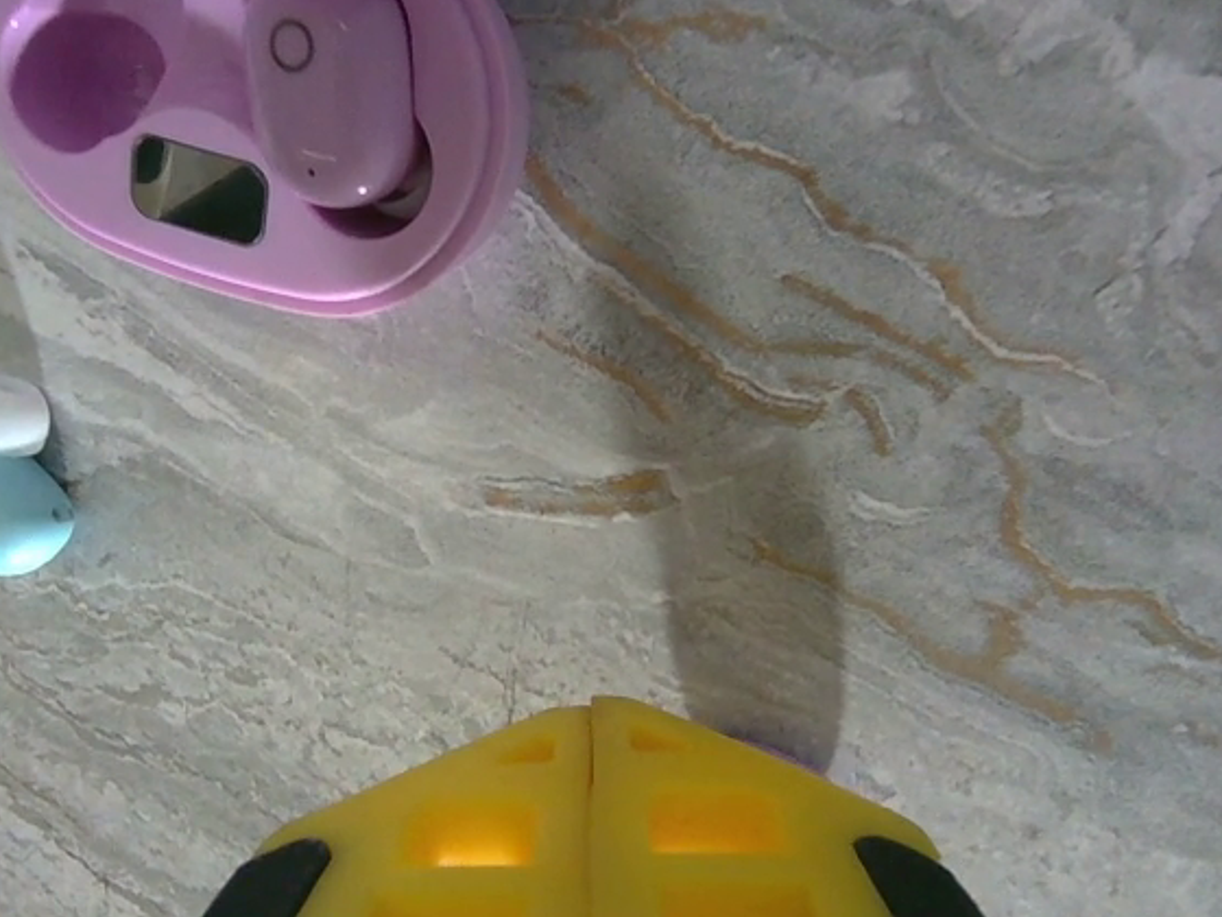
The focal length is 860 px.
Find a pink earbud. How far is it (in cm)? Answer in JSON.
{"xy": [324, 29], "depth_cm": 7.3}
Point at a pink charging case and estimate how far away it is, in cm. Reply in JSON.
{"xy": [265, 97], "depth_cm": 7.6}
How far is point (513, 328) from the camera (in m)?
0.102
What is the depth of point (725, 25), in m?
0.087
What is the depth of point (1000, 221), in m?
0.086
